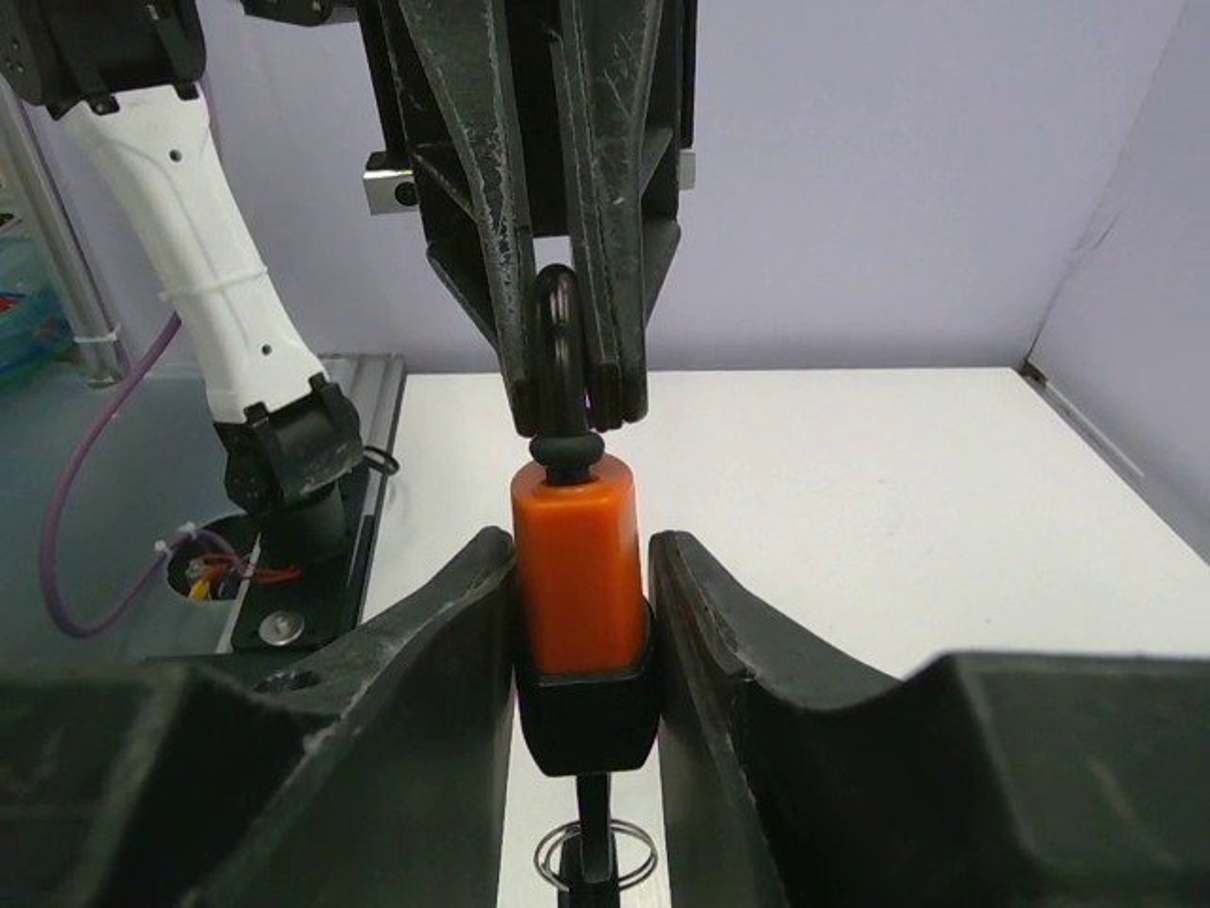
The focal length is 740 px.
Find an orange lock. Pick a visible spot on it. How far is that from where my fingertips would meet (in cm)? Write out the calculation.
Where the fingertips would meet: at (587, 541), depth ≈ 14.9 cm
Orange lock: at (577, 530), depth ≈ 10.5 cm
Forward = object depth - fingertip depth = 10.5 - 14.9 = -4.4 cm
Right of the fingertips ≈ -0.1 cm
Down from the fingertips ≈ -0.7 cm
Total distance = sqrt(forward^2 + right^2 + down^2) = sqrt((-4.4)^2 + (-0.1)^2 + (-0.7)^2) = 4.5 cm
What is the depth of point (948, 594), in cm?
58.1
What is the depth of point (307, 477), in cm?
49.8
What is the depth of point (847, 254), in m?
0.799
